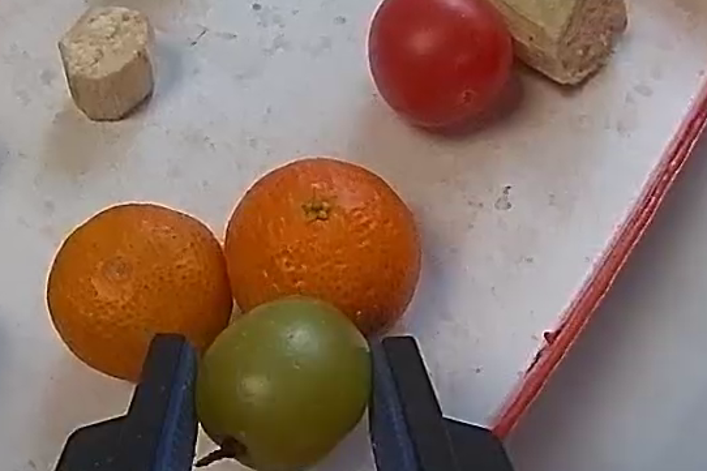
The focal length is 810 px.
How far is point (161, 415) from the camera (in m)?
0.096
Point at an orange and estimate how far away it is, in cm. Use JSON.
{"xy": [316, 228], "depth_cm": 13.6}
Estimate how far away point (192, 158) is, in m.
0.188
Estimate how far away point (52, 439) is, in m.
0.153
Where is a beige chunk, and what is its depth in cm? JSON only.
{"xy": [562, 11], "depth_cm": 16.2}
